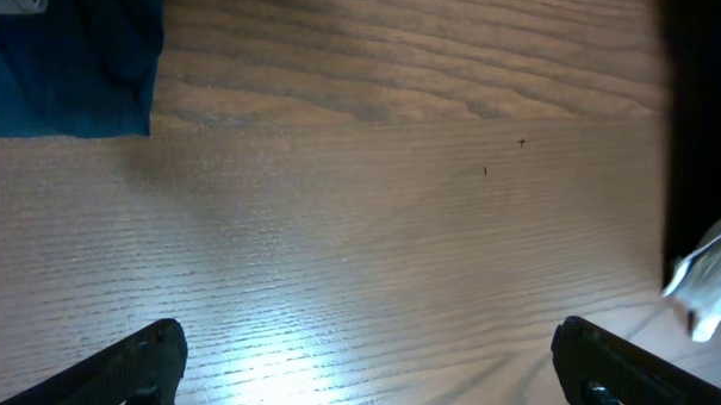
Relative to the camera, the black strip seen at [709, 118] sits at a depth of 359 millimetres.
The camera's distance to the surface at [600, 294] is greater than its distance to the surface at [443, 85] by 77 millimetres.
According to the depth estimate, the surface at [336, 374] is 243 millimetres from the camera.
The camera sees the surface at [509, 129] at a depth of 272 millimetres.
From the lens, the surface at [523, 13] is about 266 millimetres away.
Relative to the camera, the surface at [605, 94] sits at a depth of 304 millimetres.
